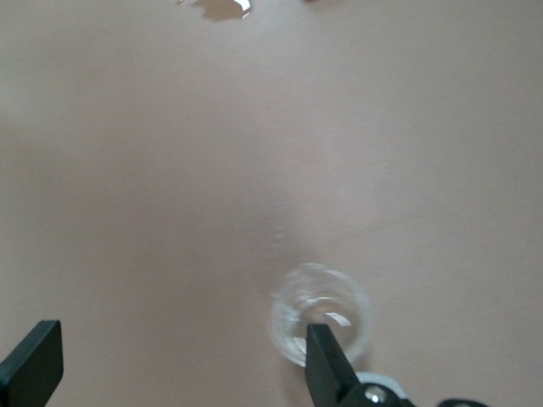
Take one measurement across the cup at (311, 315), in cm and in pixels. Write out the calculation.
Real span: about 6.1 cm
Endpoints: (270, 315), (370, 315)
Span in the image = 370 - 270 = 100 px
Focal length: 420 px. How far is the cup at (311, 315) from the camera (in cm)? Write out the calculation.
Distance from the camera = focal length * real span / span in the image = 420 * 6.1 / 100 = 25.6 cm
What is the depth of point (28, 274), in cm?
34.7
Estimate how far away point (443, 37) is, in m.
0.330
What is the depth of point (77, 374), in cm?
29.1
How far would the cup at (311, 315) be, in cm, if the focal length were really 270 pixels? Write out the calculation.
Distance from the camera = focal length * real span / span in the image = 270 * 6.1 / 100 = 16.5 cm
